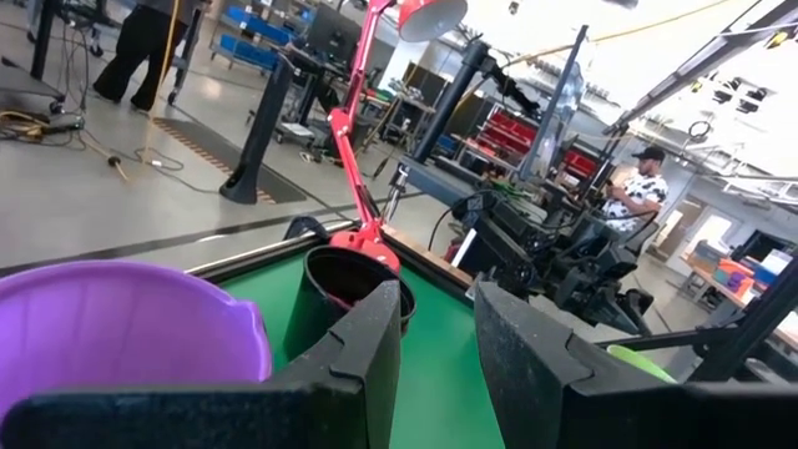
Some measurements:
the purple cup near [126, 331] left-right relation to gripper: Left.
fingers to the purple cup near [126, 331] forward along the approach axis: 6 inches.
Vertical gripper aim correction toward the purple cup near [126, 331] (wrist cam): Down.
